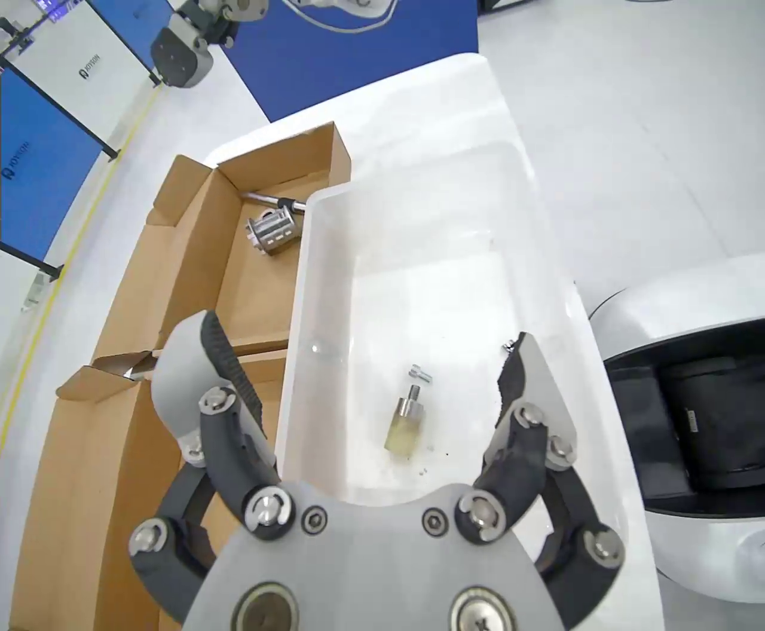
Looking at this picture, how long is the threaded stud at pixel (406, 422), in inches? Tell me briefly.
Best guess, 2.5 in.
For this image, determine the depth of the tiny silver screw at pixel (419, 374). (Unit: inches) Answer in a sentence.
It's roughly 10.7 in from the lens.
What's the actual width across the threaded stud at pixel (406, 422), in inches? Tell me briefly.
Approximately 1.0 in.
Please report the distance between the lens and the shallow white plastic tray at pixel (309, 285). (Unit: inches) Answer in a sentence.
The depth is 10.1 in.
